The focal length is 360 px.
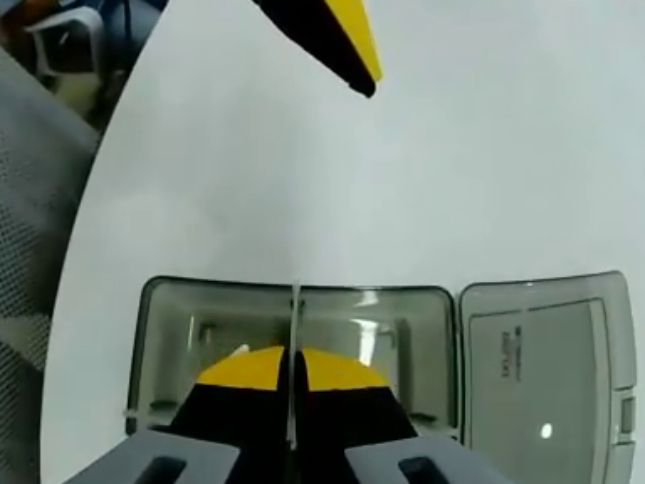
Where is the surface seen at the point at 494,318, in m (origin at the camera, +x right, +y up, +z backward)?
(0.074, -0.034, -0.138)

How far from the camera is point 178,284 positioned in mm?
123

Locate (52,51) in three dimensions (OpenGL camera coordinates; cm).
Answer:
(-78.6, 53.2, -70.3)

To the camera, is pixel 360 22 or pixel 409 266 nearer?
pixel 360 22

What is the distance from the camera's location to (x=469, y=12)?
272 mm

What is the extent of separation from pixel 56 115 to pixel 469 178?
26.3cm

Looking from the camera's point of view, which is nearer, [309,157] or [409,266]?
[409,266]

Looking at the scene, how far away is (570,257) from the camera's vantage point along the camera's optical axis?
182 mm

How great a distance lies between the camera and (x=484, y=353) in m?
0.134

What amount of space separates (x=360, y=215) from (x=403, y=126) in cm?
7.0

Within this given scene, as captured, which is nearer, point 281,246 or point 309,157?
point 281,246

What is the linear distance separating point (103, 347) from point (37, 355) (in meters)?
0.067

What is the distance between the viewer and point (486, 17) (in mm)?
271

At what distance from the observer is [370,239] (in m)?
0.182

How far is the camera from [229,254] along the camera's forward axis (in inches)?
6.93

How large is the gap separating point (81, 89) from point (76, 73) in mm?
291

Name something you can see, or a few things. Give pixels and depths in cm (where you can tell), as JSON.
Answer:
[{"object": "thin clear divider", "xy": [294, 305]}, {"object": "open plastic box", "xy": [150, 343], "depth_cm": 11.8}, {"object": "white table", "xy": [509, 83], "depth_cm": 23.5}]

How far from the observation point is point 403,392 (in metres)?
0.151
